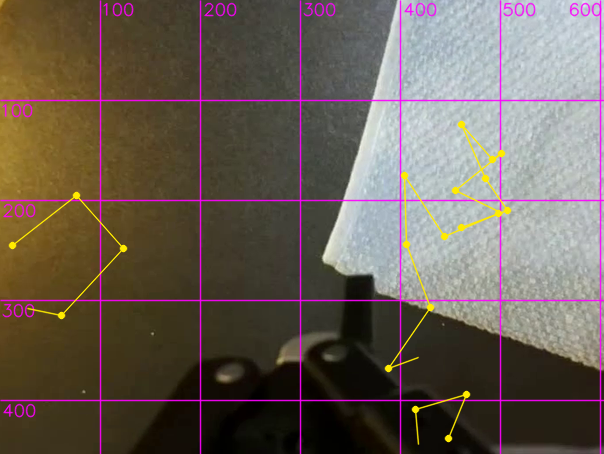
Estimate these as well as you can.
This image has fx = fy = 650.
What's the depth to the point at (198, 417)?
10.5 cm
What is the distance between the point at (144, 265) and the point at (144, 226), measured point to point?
2.1 cm
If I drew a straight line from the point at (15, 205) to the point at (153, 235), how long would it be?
8.7 cm
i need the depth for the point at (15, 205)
39.4 cm
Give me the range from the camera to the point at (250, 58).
34.1 cm
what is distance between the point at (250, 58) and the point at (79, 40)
9.8 cm
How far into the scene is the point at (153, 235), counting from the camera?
36.7 cm
